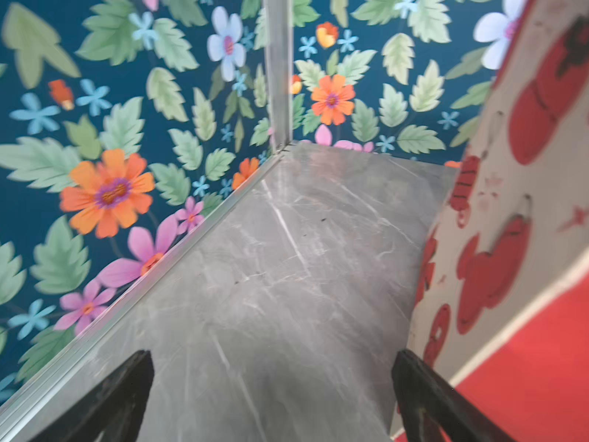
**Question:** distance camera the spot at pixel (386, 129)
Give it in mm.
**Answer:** 492mm

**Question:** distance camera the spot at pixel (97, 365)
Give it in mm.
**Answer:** 199mm

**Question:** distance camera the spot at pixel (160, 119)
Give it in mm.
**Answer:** 307mm

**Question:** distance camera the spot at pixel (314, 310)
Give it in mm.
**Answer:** 240mm

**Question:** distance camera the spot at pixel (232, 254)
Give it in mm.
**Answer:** 293mm

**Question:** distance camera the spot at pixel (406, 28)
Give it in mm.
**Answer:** 404mm

